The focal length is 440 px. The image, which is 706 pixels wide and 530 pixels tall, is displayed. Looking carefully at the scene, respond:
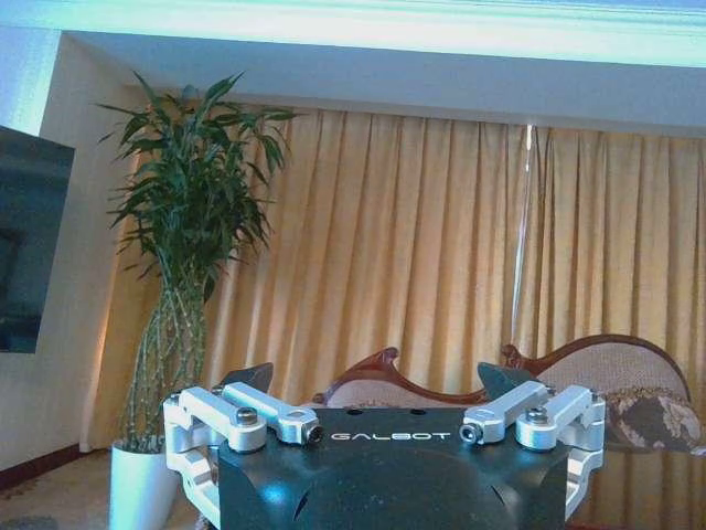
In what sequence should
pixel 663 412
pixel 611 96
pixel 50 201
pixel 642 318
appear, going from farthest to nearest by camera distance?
1. pixel 642 318
2. pixel 611 96
3. pixel 50 201
4. pixel 663 412

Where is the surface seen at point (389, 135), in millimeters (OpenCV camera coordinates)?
(227, -869, 2796)

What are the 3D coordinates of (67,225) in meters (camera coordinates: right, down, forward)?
(-1.556, -0.240, 2.336)

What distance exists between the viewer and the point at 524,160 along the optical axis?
2704 millimetres

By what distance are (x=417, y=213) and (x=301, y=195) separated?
0.743m

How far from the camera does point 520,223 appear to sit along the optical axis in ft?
8.672

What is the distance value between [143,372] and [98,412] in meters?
0.997

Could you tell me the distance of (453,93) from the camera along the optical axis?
2.356 m

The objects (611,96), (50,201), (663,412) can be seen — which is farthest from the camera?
(611,96)

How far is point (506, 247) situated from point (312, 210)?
1.218m

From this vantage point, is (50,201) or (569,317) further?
(569,317)

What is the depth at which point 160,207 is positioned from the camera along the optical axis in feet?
6.456

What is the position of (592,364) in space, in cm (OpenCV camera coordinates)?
(108.9, 43.3, 197.1)

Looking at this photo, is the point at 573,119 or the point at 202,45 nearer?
the point at 202,45

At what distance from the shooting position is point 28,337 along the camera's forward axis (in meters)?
1.874

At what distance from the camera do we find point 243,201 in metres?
2.087

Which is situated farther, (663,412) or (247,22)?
(247,22)

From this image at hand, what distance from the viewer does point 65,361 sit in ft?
7.971

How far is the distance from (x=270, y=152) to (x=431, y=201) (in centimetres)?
102.3

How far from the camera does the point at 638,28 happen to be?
1.934 metres

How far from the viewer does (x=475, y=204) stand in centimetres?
269.0

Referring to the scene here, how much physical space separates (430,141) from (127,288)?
215.1 cm

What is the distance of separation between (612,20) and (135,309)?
9.959 feet
